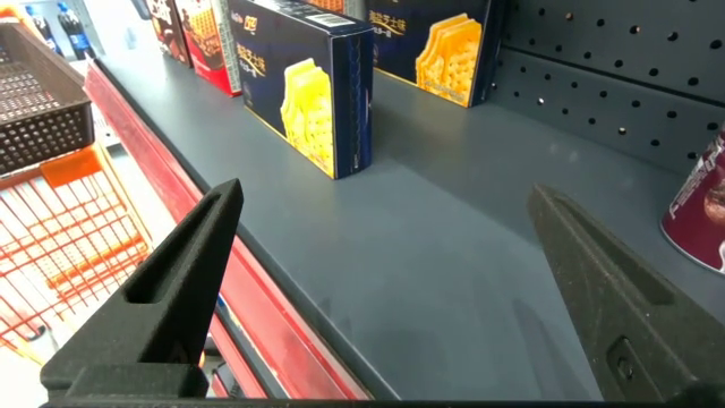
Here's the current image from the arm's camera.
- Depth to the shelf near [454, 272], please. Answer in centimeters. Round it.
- Measured from the camera, the shelf near [454, 272] is 20 centimeters away.
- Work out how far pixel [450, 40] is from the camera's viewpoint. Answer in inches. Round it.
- Pixel [450, 40] sits 13 inches from the camera.
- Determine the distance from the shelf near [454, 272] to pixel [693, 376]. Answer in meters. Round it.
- Straight-line distance, the shelf near [454, 272] to pixel [693, 376]: 0.14 meters.
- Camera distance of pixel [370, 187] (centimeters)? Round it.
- Along the camera's viewing axis, pixel [370, 187] is 25 centimeters out.
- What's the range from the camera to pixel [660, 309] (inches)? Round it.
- Pixel [660, 309] is at a depth of 3 inches.
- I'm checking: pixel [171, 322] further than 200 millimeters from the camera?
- No.
